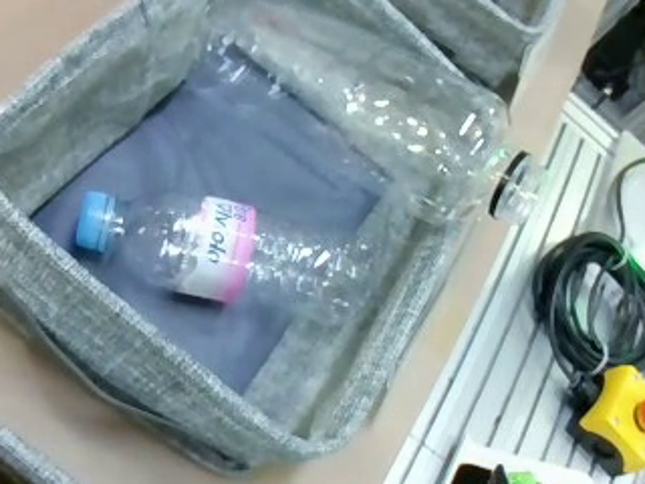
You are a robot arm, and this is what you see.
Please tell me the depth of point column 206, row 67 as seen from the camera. Its depth is about 48.4 centimetres.
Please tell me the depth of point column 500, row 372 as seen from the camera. Its depth is about 67.1 centimetres.
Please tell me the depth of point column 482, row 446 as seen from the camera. Its depth is about 61.7 centimetres.
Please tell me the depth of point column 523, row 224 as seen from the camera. Its depth is about 76.7 centimetres.
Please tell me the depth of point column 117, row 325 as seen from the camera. Its depth is about 29.9 centimetres.
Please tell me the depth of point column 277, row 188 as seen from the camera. Its depth is about 47.7 centimetres.
